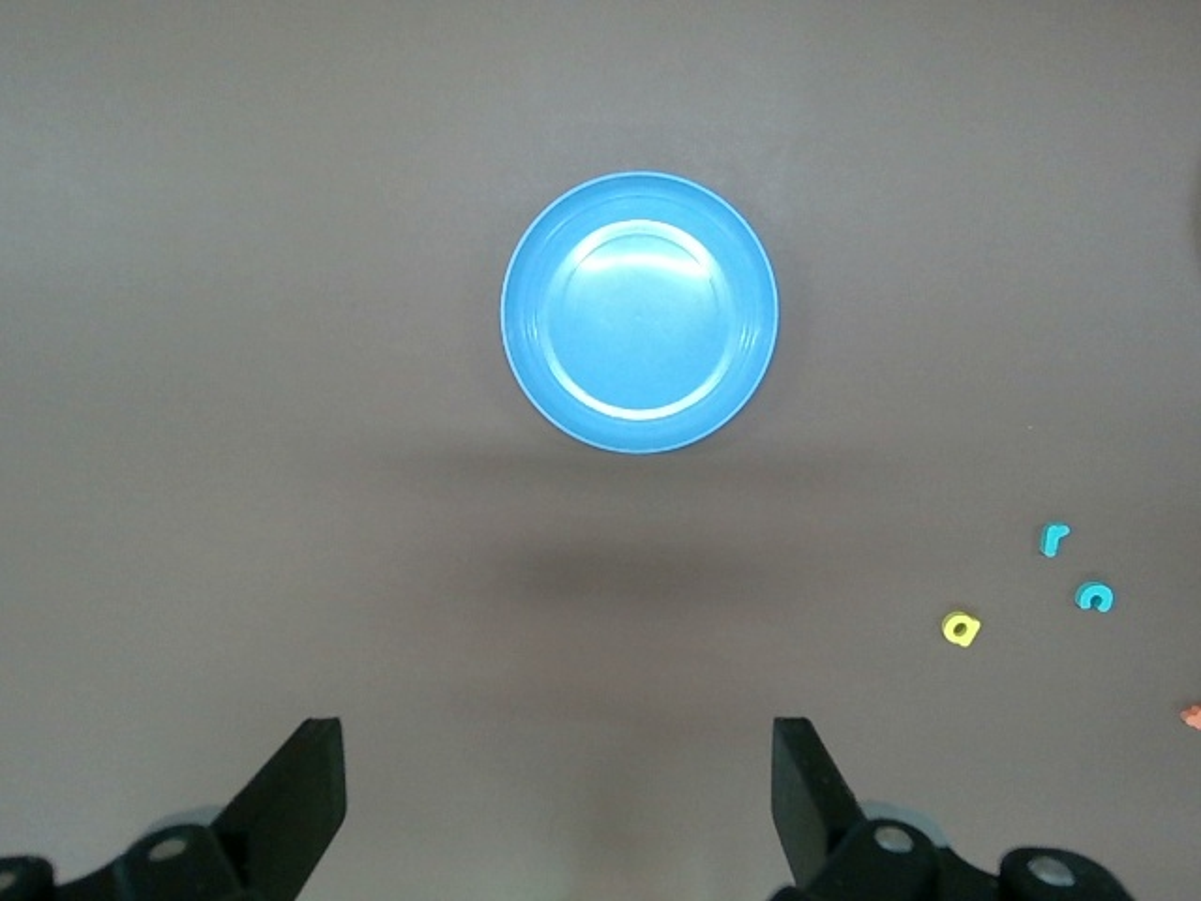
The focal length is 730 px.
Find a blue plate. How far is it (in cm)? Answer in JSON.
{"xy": [640, 308], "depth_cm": 53.7}
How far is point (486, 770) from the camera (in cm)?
62.8
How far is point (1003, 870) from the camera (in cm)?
10.1
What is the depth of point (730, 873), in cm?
63.5
